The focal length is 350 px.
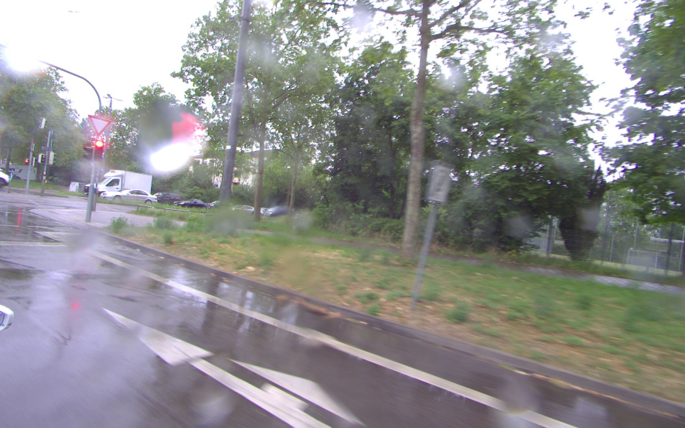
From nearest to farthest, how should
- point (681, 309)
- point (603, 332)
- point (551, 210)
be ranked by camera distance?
point (603, 332) < point (681, 309) < point (551, 210)

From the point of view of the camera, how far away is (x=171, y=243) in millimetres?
9941

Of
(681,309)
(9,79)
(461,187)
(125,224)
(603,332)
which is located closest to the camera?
(603,332)

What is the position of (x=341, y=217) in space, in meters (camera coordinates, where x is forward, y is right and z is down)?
(20.75, -0.14, -0.36)

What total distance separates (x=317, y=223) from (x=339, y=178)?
373cm

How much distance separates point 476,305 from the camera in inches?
249

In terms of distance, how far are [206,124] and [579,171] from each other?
19164mm

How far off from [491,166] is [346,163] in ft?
27.0

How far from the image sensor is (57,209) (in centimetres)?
1779

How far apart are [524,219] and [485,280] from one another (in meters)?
9.40

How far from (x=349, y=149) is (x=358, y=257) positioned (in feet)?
36.0

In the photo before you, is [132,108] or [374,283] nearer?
[374,283]

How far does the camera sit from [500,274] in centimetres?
911

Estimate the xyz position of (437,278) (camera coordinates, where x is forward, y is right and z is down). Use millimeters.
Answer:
(7950, 2116, 1199)

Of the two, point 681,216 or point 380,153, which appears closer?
point 681,216

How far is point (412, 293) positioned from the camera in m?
6.68

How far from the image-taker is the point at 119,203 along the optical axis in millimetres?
28323

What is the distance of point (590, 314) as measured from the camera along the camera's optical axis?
6286 mm

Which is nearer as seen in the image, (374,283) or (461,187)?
(374,283)

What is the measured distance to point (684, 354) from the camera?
16.0 feet

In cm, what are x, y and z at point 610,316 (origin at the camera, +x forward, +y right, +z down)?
(619, 469, 157)

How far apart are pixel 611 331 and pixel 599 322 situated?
1.33ft

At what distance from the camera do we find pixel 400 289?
699cm
